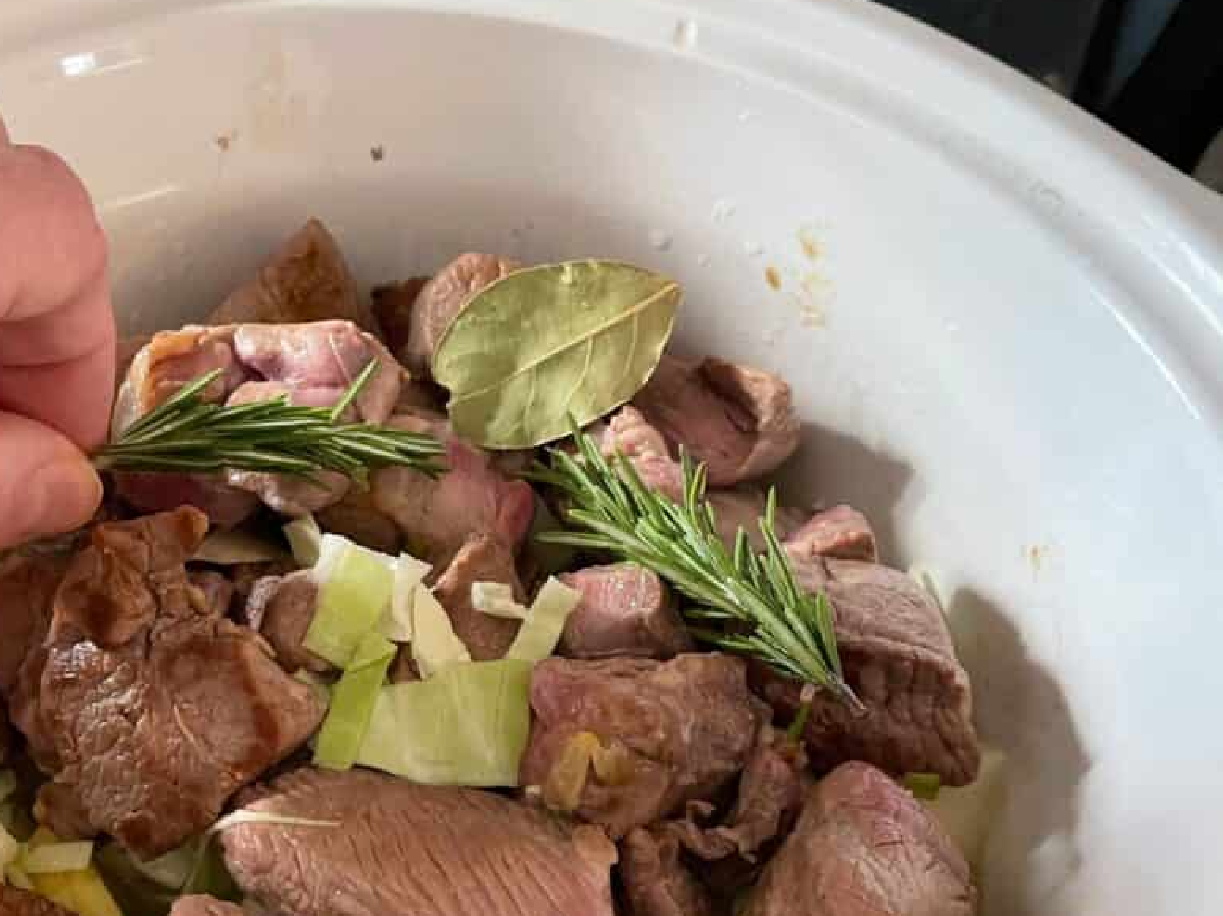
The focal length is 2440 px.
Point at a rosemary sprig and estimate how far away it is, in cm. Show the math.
Location: (261, 436)
Opposite edges: (109, 442), (443, 446)
Apparent span = √((443 - 109)² + (446 - 442)²) = 334 px
Actual span ≈ 6.5 cm
Distance = focal length × actual span / apparent span = 2440 × 6.5 / 334 = 47.5 cm
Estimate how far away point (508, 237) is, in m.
0.558
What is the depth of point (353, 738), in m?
0.461
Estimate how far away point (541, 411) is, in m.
0.509
